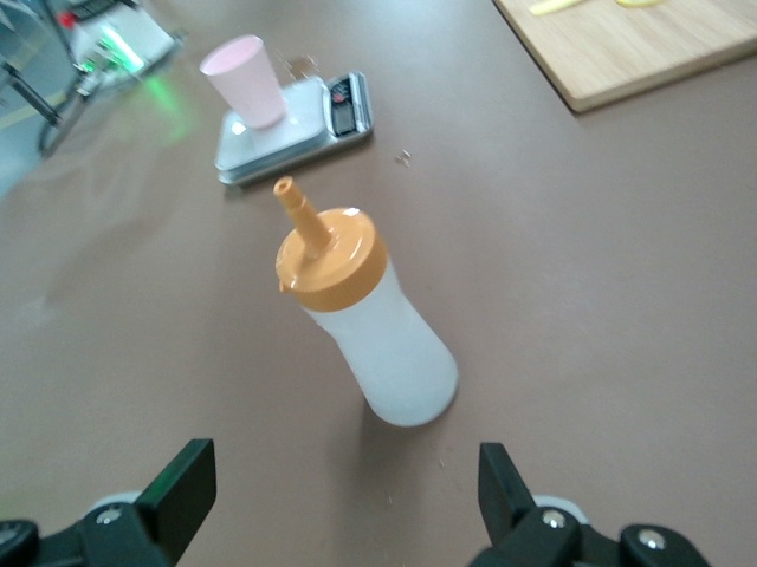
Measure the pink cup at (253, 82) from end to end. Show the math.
Real size ≈ 10.5 cm
Opposite edges: (223, 45), (282, 117)
Size in the image = √((282 − 223)² + (117 − 45)²) = 93 px
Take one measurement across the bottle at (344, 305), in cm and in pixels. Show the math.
Real size ≈ 4.6 cm
Opposite edges: (317, 322), (395, 276)
Size in the image = √((395 − 317)² + (322 − 276)²) = 91 px
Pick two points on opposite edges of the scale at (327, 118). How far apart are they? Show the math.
Real size ≈ 20.1 cm
Opposite edges: (217, 153), (366, 98)
Size in the image = √((366 − 217)² + (153 − 98)²) = 159 px
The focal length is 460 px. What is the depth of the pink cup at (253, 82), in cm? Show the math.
Distance = focal length × real size ÷ size in the image = 460 × 10.5 ÷ 93 = 51.9 cm
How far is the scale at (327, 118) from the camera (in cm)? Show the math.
Distance = focal length × real size ÷ size in the image = 460 × 20.1 ÷ 159 = 58.2 cm
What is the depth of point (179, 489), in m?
0.123
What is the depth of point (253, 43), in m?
0.525
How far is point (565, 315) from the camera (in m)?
0.331
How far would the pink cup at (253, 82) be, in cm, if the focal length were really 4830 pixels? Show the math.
Distance = focal length × real size ÷ size in the image = 4830 × 10.5 ÷ 93 = 545.3 cm
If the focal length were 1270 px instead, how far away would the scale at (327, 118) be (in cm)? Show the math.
Distance = focal length × real size ÷ size in the image = 1270 × 20.1 ÷ 159 = 160.5 cm
